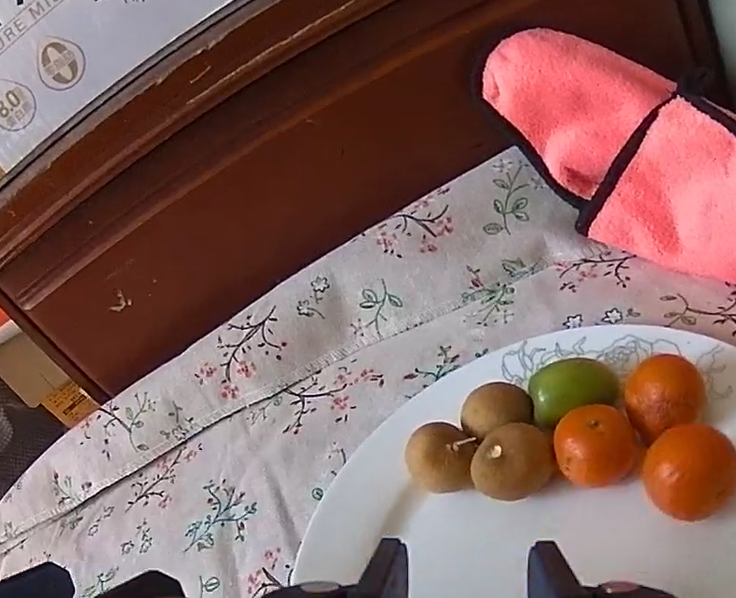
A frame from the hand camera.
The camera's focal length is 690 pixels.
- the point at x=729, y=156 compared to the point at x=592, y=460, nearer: the point at x=592, y=460
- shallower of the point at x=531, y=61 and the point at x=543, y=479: the point at x=543, y=479
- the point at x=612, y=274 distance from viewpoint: 13 inches
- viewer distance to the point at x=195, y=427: 16 inches
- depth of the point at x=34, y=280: 16 inches
